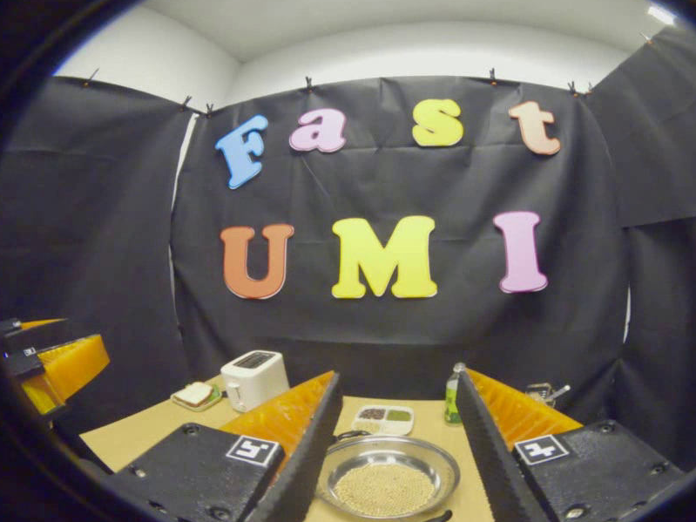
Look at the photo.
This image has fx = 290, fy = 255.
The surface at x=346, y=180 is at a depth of 104 cm.
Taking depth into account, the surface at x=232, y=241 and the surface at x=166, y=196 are 53 cm apart.
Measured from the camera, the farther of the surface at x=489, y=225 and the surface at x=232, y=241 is the surface at x=232, y=241.
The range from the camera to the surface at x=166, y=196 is 116 cm.
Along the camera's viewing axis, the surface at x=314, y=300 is 102 cm out.
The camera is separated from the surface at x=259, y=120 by 115 cm.
